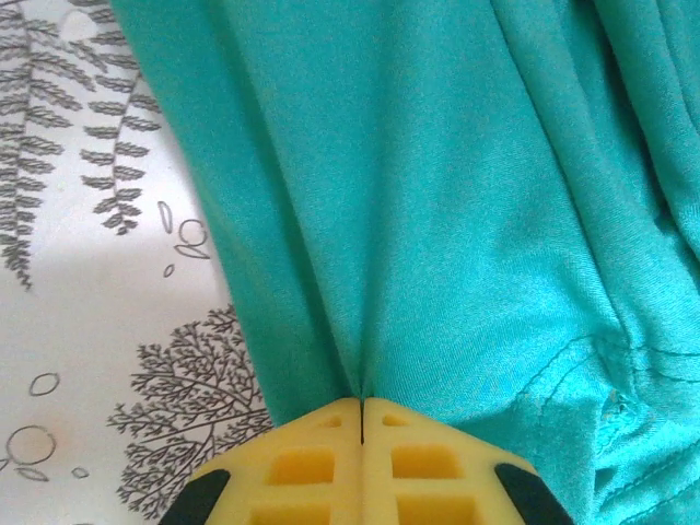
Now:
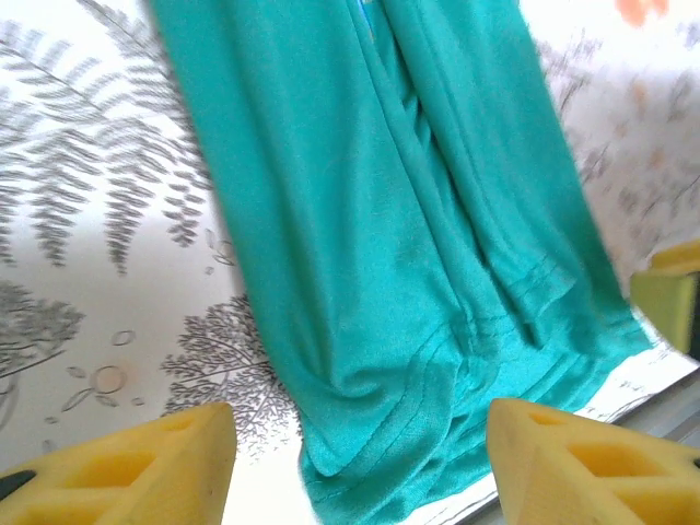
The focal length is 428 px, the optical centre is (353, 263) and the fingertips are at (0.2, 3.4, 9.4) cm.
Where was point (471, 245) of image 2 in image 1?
[656, 213]
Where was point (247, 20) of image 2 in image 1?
out of view
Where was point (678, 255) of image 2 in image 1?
out of view
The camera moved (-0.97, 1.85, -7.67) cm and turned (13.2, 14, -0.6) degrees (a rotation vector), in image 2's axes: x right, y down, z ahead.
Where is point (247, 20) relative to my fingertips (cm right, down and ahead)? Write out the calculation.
Match in image 1: out of view, so can't triangulate
Depth ≈ 16.3 cm
Right of the camera ≈ -4.1 cm
Down from the camera ≈ -9.4 cm
Offset = (right, down, depth) - fingertips = (-4.1, -9.4, 16.3) - (0.2, 3.4, 9.4) = (-4.3, -12.8, 6.9) cm
Would the fingertips close on that exact spot? no
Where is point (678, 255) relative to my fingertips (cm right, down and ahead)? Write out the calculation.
Match in image 1: out of view, so can't triangulate
Depth ≈ 21.7 cm
Right of the camera ≈ 16.7 cm
Down from the camera ≈ -0.4 cm
Offset = (right, down, depth) - fingertips = (16.7, -0.4, 21.7) - (0.2, 3.4, 9.4) = (16.5, -3.8, 12.3) cm
Would the fingertips close on that exact spot? no
